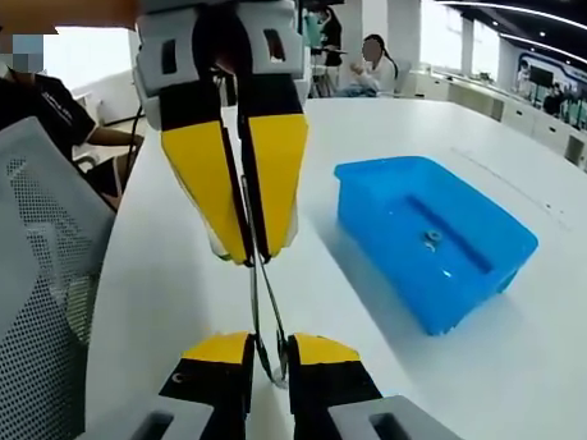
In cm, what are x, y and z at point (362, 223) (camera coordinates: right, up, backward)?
(5.8, -0.3, -22.1)

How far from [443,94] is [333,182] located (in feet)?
10.182

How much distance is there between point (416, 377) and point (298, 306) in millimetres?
95

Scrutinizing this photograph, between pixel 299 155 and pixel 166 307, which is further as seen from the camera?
pixel 166 307

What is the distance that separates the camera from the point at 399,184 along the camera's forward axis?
0.282 m

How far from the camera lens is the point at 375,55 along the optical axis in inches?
80.83

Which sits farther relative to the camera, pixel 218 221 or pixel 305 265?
pixel 305 265

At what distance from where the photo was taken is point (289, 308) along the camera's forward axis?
18.1 cm

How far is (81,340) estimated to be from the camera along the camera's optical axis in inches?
6.16

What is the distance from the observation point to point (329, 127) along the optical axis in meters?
0.522

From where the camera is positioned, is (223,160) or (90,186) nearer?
(223,160)

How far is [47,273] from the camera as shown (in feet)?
0.537

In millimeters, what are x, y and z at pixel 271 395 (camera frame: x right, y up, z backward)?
(-10, -99, -128)

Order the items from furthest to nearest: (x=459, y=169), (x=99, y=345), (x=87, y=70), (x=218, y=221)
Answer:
1. (x=87, y=70)
2. (x=459, y=169)
3. (x=99, y=345)
4. (x=218, y=221)

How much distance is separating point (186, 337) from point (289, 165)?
13.7 centimetres

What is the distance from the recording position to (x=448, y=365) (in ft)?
0.449

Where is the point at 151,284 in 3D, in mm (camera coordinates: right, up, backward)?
(-112, -53, -190)

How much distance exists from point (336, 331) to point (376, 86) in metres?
2.467

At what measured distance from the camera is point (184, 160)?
79mm

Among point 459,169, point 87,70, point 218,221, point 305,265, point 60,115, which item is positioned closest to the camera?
point 218,221

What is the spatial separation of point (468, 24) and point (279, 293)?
21.320ft

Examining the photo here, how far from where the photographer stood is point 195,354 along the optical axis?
8.1 centimetres
